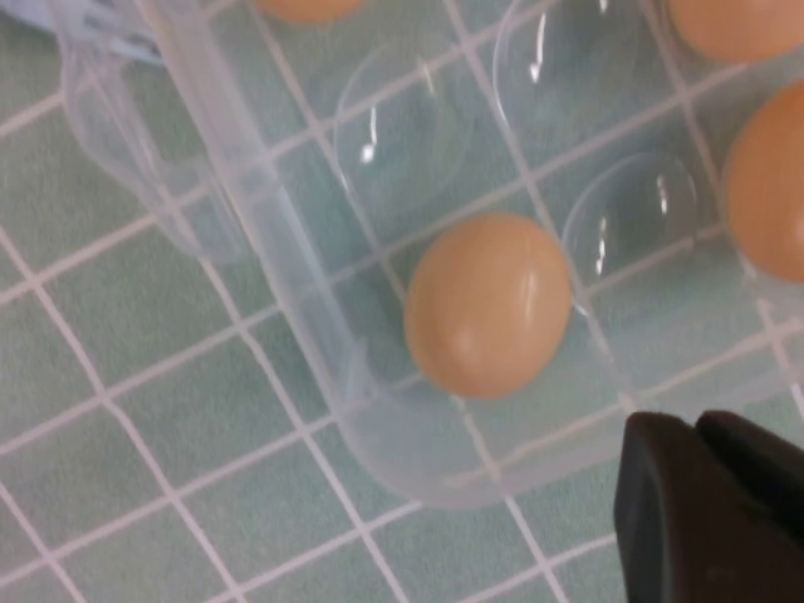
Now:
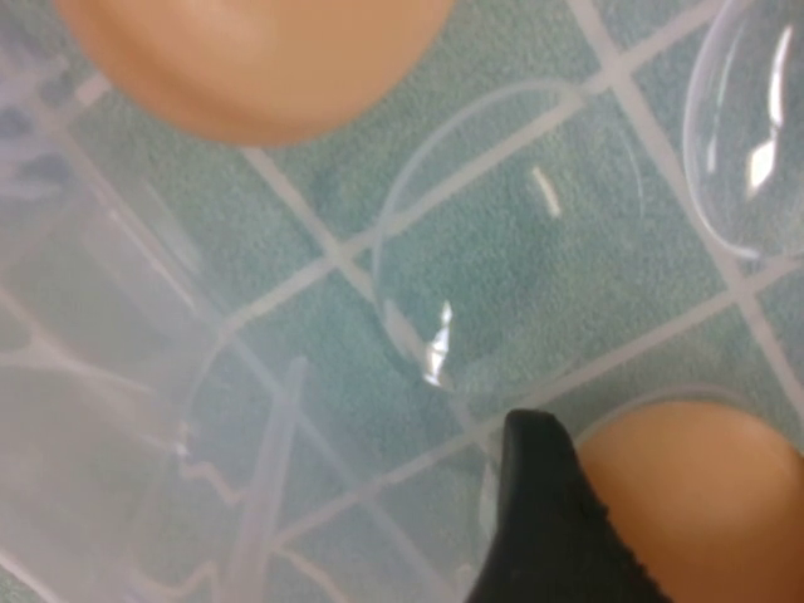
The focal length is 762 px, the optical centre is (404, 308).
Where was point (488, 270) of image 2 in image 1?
[396, 153]
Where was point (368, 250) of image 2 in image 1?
[333, 132]
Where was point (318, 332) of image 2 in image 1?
[296, 179]
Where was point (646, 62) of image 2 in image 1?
[483, 48]
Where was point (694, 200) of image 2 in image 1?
[505, 126]
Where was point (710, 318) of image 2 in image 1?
[513, 198]
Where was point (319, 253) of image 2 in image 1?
[306, 129]
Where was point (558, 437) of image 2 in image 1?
on the gripper
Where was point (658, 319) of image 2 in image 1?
[485, 195]
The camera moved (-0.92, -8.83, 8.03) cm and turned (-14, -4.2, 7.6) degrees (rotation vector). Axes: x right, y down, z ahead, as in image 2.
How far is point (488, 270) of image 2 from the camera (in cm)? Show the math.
In image 1: (396, 153)
Lens distortion: small
Without the rotation = (396, 153) rotated by (14, 4.2, -7.6) degrees = (418, -56)
Shift in y = -56 − 270 = -326 px
Pixels from centre = -56 − 308 = -364 px
Depth = (focal length × move down − pixels from centre × move ahead) ÷ shift = (762 × (-8.83) − (-364) × 8.03) ÷ (-326) = (-6728.46 − (-2922.92)) ÷ (-326) = -3805.54 ÷ (-326) = 11.7 cm
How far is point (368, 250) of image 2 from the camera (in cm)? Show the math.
In image 1: (333, 132)
Lens distortion: small
Without the rotation = (333, 132) rotated by (14, 4.2, -7.6) degrees = (348, -70)
Shift in y = -70 − 250 = -320 px
Pixels from centre = -70 − 308 = -378 px
Depth = (focal length × move down − pixels from centre × move ahead) ÷ shift = (762 × (-8.83) − (-378) × 8.03) ÷ (-320) = (-6728.46 − (-3035.34)) ÷ (-320) = -3693.12 ÷ (-320) = 11.5 cm
